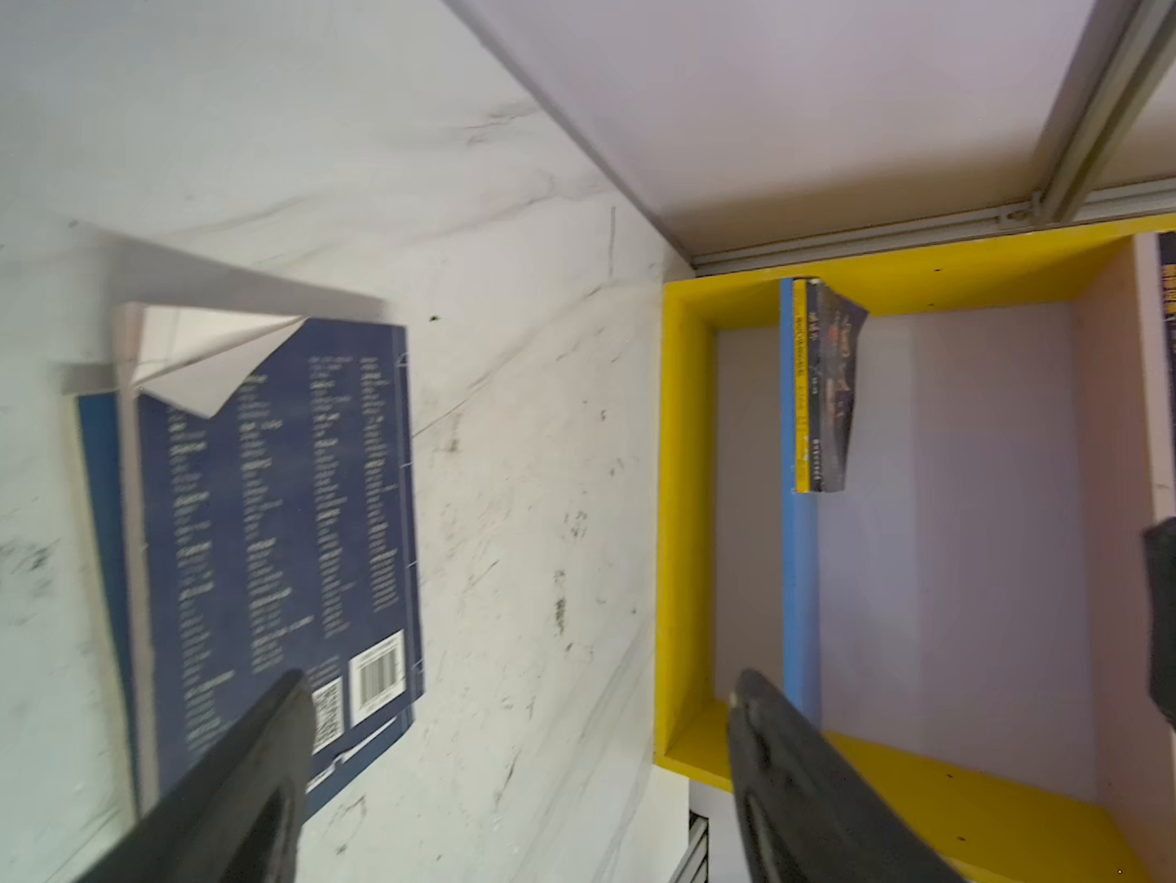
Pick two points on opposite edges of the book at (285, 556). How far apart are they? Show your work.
Physical size: about 13.1 cm
Edge pixels: (124, 564), (415, 550)
Apparent size = sqrt((415 - 124)^2 + (564 - 550)^2) = 291 px
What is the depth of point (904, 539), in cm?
66.9
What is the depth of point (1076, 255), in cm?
50.0
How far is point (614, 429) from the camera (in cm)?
54.6
